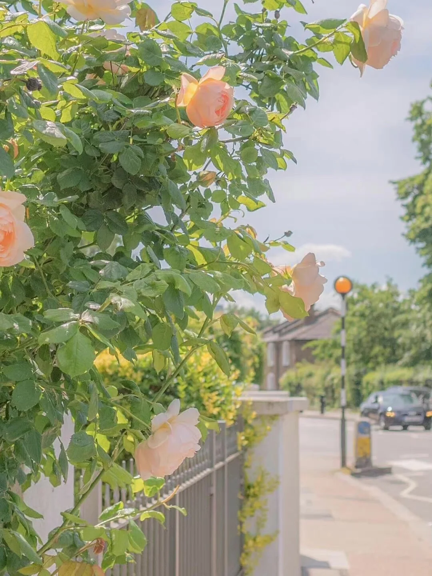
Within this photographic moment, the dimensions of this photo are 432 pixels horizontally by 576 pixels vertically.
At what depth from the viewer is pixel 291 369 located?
71.4 metres

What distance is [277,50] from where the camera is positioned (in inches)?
63.7

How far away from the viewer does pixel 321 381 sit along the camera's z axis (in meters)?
55.2

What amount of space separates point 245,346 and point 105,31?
12.5 metres

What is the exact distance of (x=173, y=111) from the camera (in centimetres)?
150

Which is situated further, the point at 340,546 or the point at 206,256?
the point at 340,546

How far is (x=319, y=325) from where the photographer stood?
74.3m

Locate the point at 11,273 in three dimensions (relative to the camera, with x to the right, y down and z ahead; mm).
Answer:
(-381, -28, 1491)

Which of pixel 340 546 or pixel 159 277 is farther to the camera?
pixel 340 546

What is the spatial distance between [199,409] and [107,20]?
3612mm

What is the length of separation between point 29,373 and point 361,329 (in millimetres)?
53144

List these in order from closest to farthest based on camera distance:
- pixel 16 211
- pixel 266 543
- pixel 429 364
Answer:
pixel 16 211, pixel 266 543, pixel 429 364

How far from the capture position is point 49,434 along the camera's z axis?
1428mm

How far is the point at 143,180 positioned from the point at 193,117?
7.3 inches

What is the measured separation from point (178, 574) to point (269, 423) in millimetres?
2641

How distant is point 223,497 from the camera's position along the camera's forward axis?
192 inches

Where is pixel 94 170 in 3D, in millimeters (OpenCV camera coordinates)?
(-225, -218, 1482)

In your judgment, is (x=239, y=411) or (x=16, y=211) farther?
(x=239, y=411)

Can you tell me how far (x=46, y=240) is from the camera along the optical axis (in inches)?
60.5

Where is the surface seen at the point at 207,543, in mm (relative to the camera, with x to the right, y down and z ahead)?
(-48, 1347, 4227)

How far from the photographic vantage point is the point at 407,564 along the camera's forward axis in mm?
7832

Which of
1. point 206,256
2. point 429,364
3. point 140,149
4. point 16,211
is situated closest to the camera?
point 16,211

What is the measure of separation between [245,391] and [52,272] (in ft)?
17.8
